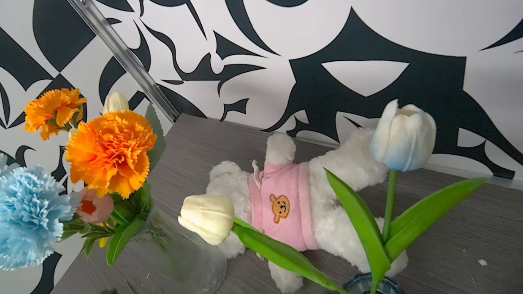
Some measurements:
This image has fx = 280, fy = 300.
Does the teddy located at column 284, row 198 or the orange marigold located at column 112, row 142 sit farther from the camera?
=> the teddy
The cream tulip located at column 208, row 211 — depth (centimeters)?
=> approximately 21.5 cm
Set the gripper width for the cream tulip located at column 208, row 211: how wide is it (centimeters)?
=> approximately 4.1 cm
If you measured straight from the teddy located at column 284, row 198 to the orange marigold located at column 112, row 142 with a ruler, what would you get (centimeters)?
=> approximately 26.3 cm
